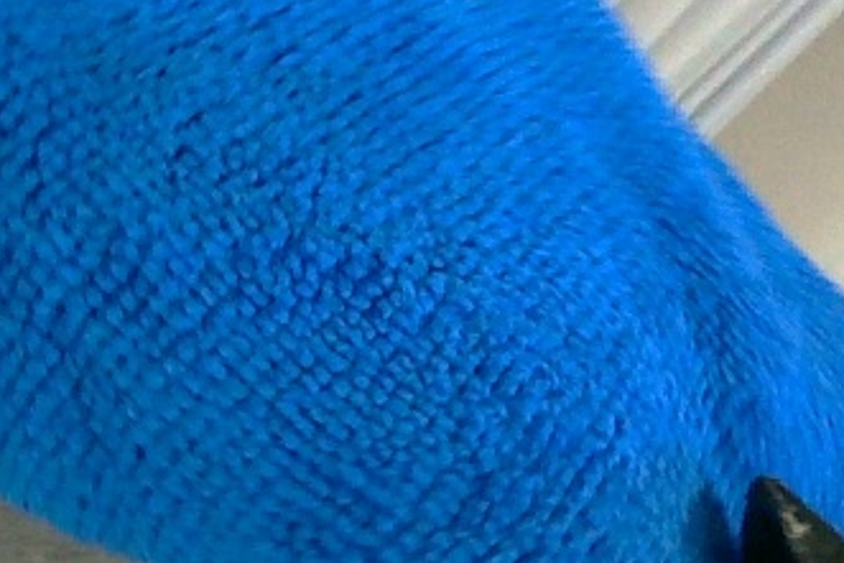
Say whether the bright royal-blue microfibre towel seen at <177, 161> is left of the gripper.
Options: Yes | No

Yes

